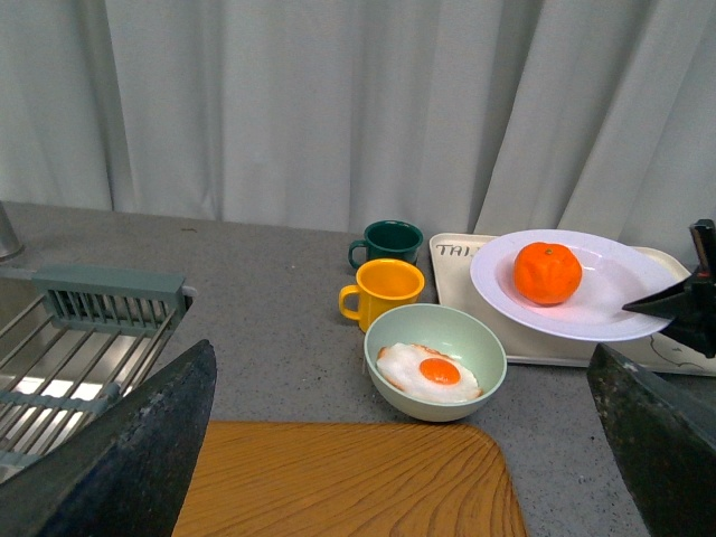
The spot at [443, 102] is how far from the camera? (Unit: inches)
About 23.3 in
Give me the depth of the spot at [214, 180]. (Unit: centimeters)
About 70.9 cm
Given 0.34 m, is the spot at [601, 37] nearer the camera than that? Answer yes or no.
No
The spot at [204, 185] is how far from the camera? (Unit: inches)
About 28.0 in
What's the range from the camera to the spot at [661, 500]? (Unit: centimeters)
About 7.9 cm
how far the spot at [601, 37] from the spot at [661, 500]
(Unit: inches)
About 24.5 in
